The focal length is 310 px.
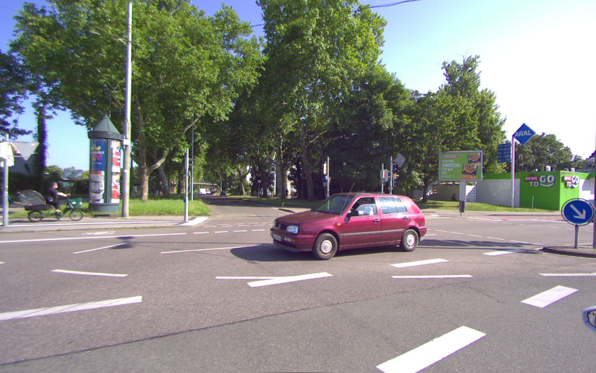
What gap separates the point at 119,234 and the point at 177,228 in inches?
79.9

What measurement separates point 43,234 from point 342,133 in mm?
30234

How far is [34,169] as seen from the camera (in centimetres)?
3887

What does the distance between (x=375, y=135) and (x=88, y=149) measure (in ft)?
79.2

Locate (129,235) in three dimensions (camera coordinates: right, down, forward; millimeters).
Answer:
(-5123, 1338, 9149)

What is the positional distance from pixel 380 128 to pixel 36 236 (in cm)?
3260

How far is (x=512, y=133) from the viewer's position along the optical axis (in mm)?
29672

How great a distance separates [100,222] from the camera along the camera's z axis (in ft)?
42.1

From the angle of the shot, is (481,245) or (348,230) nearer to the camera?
(348,230)

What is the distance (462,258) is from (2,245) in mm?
10632

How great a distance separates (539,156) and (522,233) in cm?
7636

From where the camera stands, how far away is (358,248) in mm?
6974

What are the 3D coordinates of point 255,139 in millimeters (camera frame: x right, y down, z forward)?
(-6746, -7106, 45502)

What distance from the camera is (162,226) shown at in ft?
38.4

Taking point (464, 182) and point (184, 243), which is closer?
point (184, 243)

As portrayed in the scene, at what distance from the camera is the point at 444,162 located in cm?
3088

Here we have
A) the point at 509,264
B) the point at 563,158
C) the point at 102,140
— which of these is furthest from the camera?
the point at 563,158

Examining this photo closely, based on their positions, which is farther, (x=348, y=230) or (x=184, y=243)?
(x=184, y=243)

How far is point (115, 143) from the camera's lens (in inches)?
682

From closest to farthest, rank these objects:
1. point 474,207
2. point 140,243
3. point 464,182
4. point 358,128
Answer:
point 140,243 → point 474,207 → point 358,128 → point 464,182

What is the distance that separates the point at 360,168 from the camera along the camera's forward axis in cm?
3070

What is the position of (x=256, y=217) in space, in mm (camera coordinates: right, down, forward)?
(-2267, 1437, 15885)

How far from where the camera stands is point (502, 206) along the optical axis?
28793 millimetres
